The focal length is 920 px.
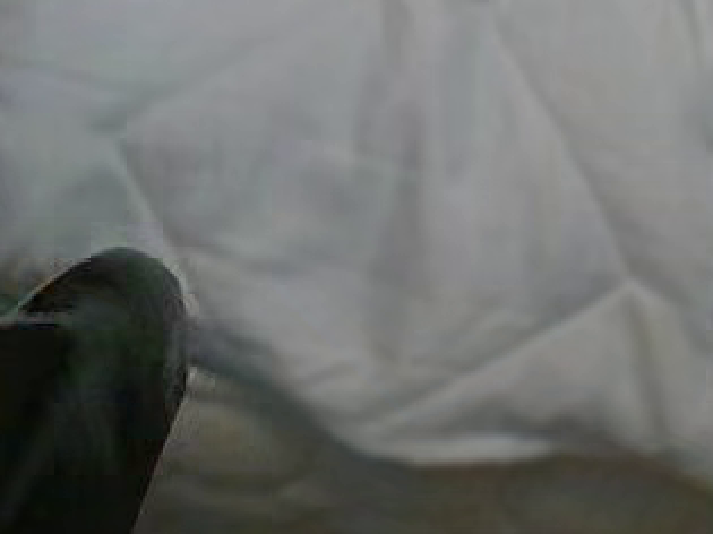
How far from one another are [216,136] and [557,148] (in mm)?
97

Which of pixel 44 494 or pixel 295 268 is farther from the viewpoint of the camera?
pixel 295 268

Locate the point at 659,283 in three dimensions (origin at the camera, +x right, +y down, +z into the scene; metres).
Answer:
(0.085, 0.005, 0.256)

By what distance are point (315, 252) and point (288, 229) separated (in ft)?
0.03

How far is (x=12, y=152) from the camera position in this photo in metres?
0.27

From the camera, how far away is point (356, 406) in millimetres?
270

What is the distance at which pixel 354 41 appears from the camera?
0.870 feet

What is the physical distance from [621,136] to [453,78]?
5.1 cm

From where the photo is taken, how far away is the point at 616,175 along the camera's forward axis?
257 mm

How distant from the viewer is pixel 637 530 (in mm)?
334

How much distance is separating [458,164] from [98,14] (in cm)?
11.4

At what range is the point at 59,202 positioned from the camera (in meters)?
0.27

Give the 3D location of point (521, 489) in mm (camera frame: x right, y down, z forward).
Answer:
(56, 76, 317)

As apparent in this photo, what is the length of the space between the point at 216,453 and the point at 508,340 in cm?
13.2

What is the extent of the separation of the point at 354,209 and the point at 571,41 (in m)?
0.08

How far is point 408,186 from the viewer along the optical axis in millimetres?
259

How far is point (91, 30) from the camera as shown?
0.27 metres

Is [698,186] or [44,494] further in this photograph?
[698,186]

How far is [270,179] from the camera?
26.3cm

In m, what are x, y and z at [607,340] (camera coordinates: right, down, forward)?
(0.071, 0.021, 0.259)

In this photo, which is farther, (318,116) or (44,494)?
(318,116)
